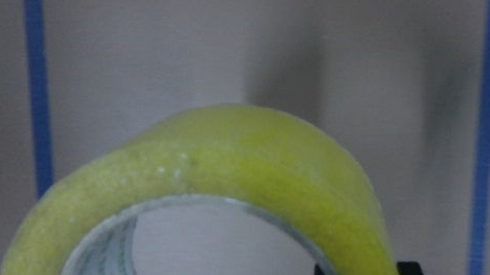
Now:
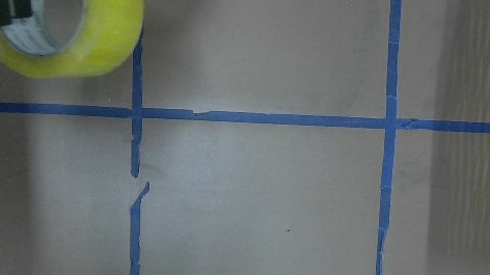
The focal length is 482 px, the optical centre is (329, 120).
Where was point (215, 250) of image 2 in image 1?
out of view
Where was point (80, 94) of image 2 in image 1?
out of view
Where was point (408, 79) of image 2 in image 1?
out of view
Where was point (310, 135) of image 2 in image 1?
out of view
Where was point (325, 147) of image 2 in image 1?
out of view
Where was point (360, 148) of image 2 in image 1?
out of view
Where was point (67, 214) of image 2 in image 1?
out of view
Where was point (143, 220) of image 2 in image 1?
out of view
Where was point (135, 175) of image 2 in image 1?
out of view
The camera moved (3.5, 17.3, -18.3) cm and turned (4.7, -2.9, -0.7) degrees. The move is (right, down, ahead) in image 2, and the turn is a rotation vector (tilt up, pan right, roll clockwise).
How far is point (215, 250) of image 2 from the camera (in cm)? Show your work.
In image 1: out of view, so can't triangulate
Estimated depth ≈ 47.0 cm
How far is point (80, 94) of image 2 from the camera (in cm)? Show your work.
In image 1: out of view, so can't triangulate
Estimated depth ≈ 46.2 cm
